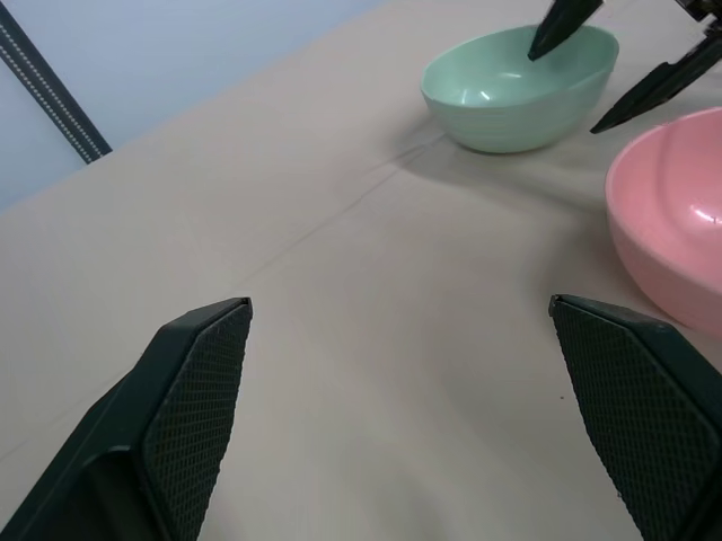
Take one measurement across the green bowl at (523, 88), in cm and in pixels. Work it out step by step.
Real span ≈ 12.2 cm
Endpoints: (430, 110), (612, 68)
Span in pixels = √((612 - 430)² + (110 - 68)²) = 187 px
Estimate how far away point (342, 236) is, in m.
0.325
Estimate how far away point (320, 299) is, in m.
0.283
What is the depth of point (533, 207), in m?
0.281
